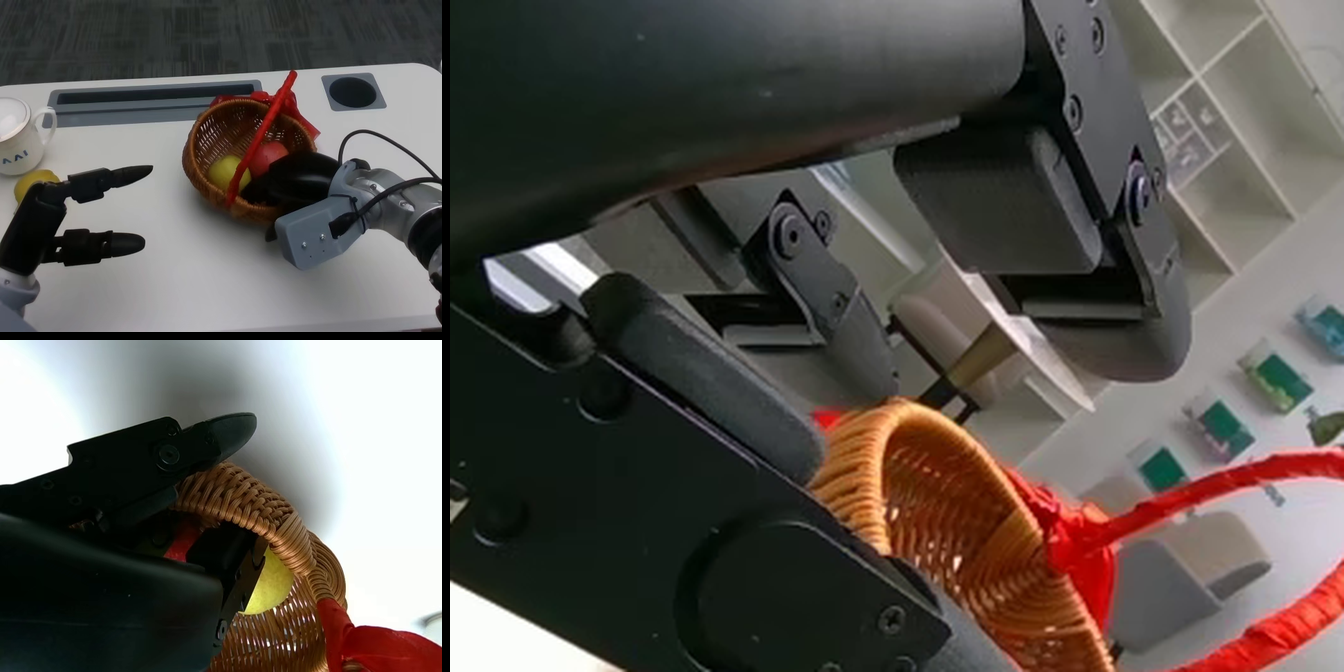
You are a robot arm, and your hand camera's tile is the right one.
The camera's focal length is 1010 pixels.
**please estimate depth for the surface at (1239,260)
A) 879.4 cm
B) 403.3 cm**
B) 403.3 cm

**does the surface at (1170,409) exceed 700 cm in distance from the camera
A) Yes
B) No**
B) No

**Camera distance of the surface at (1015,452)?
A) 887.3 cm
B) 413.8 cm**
B) 413.8 cm

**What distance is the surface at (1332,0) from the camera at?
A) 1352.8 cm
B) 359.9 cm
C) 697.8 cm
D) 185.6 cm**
B) 359.9 cm

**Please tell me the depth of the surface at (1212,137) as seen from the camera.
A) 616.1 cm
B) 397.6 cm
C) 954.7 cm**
B) 397.6 cm

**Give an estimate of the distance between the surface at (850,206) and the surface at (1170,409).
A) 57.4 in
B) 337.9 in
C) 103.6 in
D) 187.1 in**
A) 57.4 in

